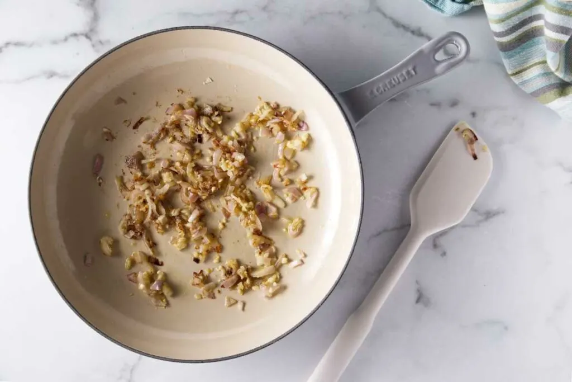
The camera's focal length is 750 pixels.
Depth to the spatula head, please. Around 62 cm.
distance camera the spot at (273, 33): Around 64 cm.
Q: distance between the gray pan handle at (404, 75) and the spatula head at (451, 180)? Around 10 cm.
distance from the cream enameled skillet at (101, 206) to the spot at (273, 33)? Around 21 cm.
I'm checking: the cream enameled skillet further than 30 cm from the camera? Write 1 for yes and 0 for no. 1
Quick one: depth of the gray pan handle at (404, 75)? Around 58 cm.
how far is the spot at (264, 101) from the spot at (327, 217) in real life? Around 11 cm.
